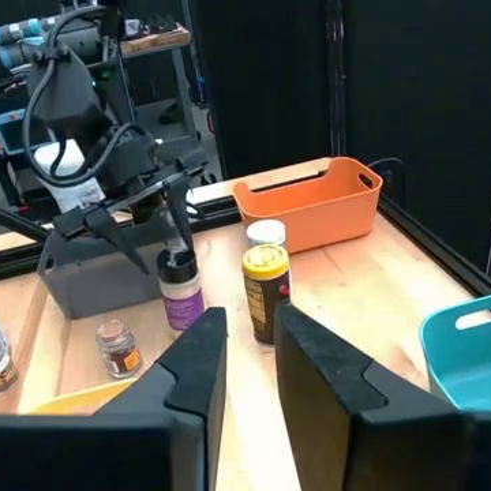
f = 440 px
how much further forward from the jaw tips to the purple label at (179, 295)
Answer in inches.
13.4 inches ahead.
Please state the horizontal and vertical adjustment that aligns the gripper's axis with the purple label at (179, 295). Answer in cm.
Go 4.3 centimetres left and 16.3 centimetres down.
